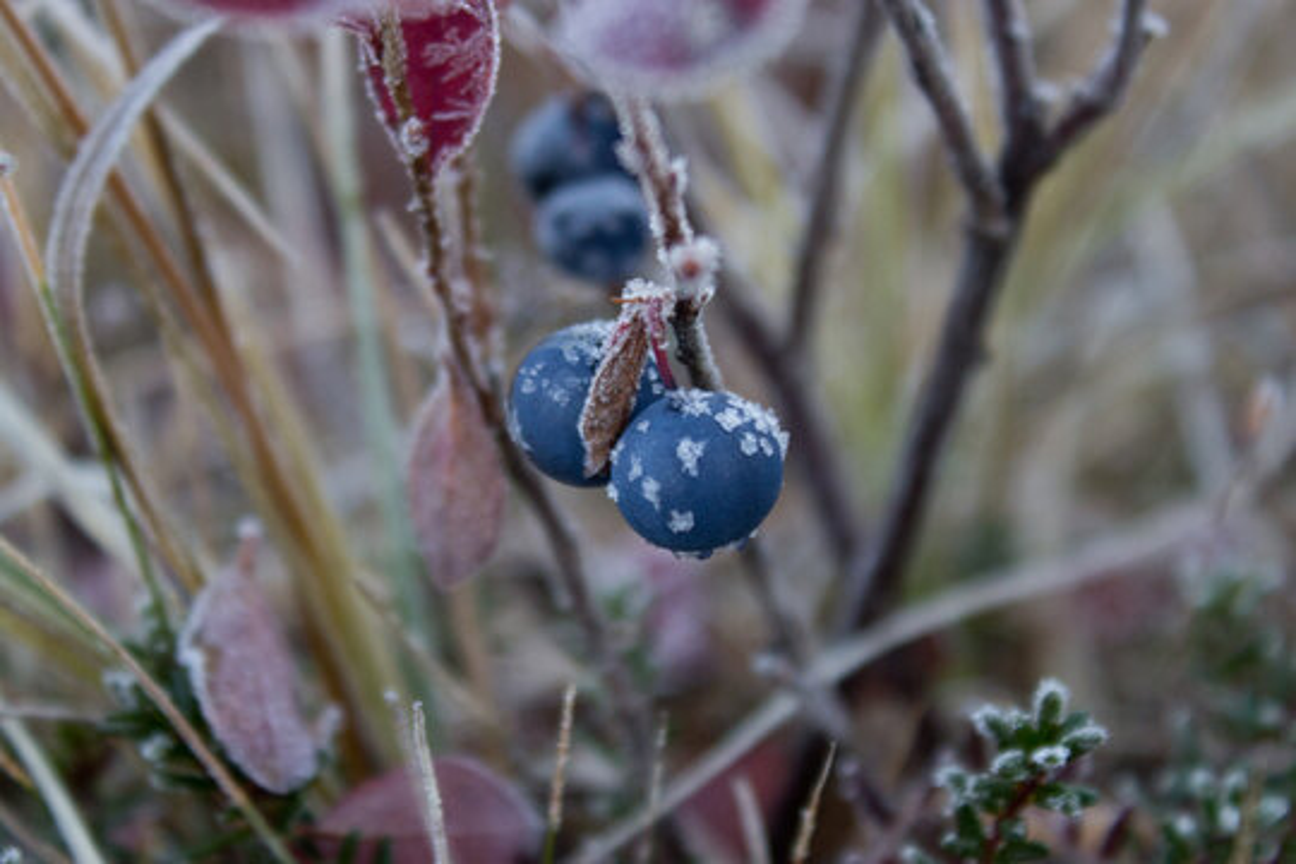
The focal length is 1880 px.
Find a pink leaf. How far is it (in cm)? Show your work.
Location: (248, 680)
Endpoints: (219, 574), (282, 793)
Apparent span = √((282 - 219)² + (793 - 574)²) = 228 px
Real span ≈ 1.4 cm
Distance from the camera = focal length × real span / apparent span = 1880 × 1.4 / 228 = 11.5 cm
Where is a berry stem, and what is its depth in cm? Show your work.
Location: (498, 423)
Endpoints: (382, 20), (642, 769)
Apparent span = √((642 - 382)² + (769 - 20)²) = 793 px
Real span ≈ 4.8 cm
Distance from the camera = focal length × real span / apparent span = 1880 × 4.8 / 793 = 11.4 cm
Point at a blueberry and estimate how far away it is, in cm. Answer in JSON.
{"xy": [699, 471], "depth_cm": 8.9}
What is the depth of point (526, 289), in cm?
14.6
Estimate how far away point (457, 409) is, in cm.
10.3
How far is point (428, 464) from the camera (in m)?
0.105
